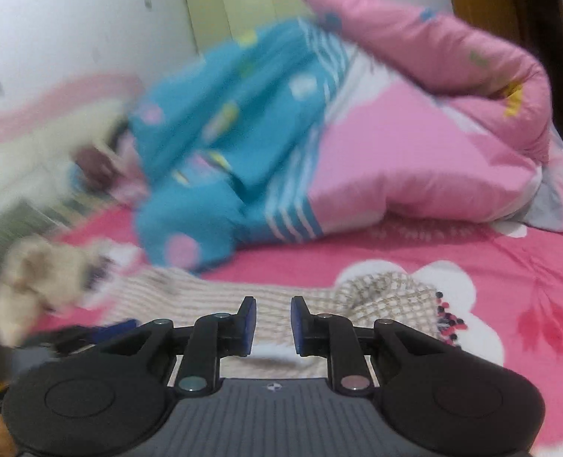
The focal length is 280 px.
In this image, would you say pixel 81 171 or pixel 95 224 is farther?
pixel 81 171

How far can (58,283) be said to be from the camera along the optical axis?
41.1 cm

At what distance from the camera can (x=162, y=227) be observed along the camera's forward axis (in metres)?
0.437

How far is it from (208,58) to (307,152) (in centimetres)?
43.2

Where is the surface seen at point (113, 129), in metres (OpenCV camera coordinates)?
(-0.677, -0.406, 0.924)

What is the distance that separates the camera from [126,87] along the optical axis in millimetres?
1212

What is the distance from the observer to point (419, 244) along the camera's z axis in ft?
1.266

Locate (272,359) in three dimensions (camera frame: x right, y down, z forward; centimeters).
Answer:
(-0.8, 12.3, 24.1)

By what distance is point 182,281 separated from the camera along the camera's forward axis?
36.7 centimetres

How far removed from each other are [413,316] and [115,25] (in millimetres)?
1890

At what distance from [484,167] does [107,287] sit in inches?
26.97

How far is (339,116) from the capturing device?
444mm

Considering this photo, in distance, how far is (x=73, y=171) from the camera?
917mm

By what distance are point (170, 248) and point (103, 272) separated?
211 mm

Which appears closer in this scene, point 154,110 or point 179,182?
point 179,182

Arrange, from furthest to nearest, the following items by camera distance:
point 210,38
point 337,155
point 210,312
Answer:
point 210,38
point 337,155
point 210,312

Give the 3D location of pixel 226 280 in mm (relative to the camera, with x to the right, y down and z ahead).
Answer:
(-83, 79, 414)

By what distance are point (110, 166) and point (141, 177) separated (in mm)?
342

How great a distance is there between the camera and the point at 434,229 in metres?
0.402

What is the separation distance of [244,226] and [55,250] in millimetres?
430

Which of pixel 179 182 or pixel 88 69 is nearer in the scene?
pixel 179 182

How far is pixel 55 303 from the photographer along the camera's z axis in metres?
0.390

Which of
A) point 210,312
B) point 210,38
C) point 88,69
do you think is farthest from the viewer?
point 210,38
